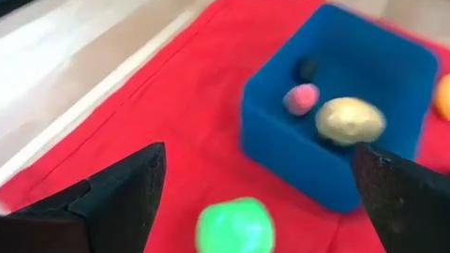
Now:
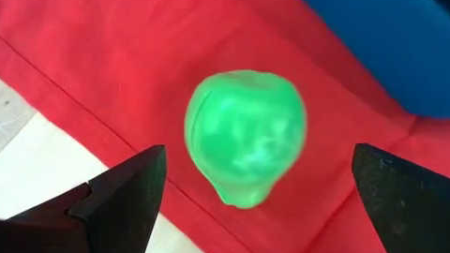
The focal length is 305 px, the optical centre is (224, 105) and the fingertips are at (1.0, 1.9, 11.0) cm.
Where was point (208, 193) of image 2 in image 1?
out of view
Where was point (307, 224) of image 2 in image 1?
out of view
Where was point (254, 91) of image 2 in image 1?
[238, 205]
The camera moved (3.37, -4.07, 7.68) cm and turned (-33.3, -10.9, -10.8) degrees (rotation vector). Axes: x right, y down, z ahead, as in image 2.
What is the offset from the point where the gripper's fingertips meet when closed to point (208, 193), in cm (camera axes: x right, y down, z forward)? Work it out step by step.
Same point in image 1: out of view, so can't triangulate
Depth ≈ 14.5 cm
Right of the camera = (x − centre x) × depth ÷ focal length = (208 − 224) × 14.5 ÷ 305 = -0.8 cm
Down from the camera = (y − centre y) × depth ÷ focal length = (193 − 105) × 14.5 ÷ 305 = 4.2 cm
Offset = (right, down, depth) − fingertips = (-0.8, 4.2, 14.5) − (1.0, 1.9, 11.0) = (-1.8, 2.3, 3.5) cm
Would the fingertips close on that exact spot? no
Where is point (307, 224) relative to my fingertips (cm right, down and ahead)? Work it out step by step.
Same point in image 1: out of view, so can't triangulate
Depth ≈ 14.7 cm
Right of the camera = (x − centre x) × depth ÷ focal length = (307 − 224) × 14.7 ÷ 305 = 4.0 cm
Down from the camera = (y − centre y) × depth ÷ focal length = (224 − 105) × 14.7 ÷ 305 = 5.7 cm
Offset = (right, down, depth) − fingertips = (4.0, 5.7, 14.7) − (1.0, 1.9, 11.0) = (3.0, 3.8, 3.7) cm
Would the fingertips close on that exact spot? no
